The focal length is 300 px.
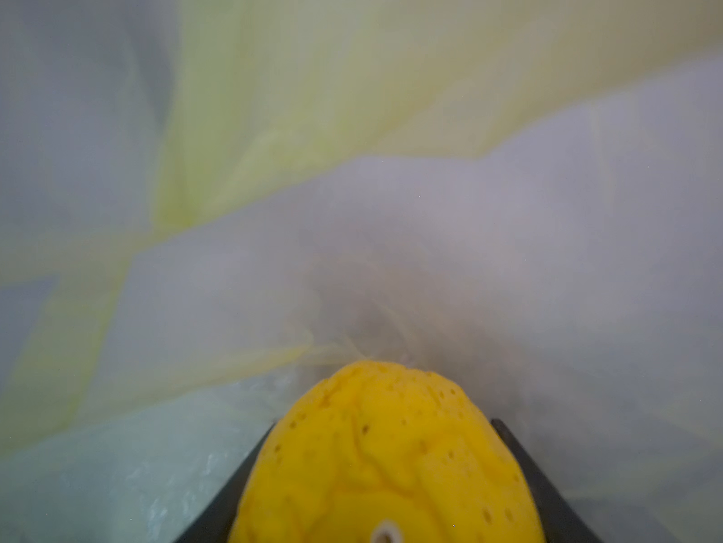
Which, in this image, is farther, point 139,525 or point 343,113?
point 343,113

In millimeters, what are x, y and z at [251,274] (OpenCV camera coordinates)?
(-52, 1, 151)

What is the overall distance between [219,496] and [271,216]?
0.117 meters

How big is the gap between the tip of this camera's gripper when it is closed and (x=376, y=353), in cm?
3.5

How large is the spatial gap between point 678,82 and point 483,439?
19.5 centimetres

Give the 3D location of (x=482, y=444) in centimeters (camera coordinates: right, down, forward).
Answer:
(2.7, 3.6, 6.6)

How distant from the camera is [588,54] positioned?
155 mm

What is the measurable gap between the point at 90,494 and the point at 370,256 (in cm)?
14.2

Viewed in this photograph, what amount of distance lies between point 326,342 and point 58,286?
149mm

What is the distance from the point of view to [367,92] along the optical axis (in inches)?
6.98

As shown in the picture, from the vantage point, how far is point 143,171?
191mm

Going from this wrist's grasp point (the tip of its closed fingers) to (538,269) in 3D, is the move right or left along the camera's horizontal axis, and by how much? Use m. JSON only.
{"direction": "right", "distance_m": 0.068}

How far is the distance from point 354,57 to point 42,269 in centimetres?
20.9

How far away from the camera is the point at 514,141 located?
146 millimetres

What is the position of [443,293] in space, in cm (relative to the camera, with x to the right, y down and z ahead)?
(3.5, 0.9, 12.8)

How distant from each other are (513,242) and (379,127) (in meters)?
0.092

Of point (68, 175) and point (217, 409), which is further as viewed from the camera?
point (68, 175)

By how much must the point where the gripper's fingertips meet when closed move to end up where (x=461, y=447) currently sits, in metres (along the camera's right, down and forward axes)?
(0.014, -0.014, -0.032)

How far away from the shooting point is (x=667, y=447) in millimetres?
93

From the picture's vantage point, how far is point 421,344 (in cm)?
12.3

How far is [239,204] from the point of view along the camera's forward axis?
0.547ft

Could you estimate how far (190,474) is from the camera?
126 millimetres

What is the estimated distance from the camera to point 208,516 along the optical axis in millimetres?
65

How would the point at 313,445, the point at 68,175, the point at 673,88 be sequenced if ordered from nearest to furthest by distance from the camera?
the point at 313,445 → the point at 673,88 → the point at 68,175

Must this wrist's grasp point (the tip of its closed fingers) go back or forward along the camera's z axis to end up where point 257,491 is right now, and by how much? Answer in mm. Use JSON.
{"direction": "back", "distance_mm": 32}

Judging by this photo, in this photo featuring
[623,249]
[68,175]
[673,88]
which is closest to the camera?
[623,249]

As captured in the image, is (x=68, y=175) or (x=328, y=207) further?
(x=68, y=175)
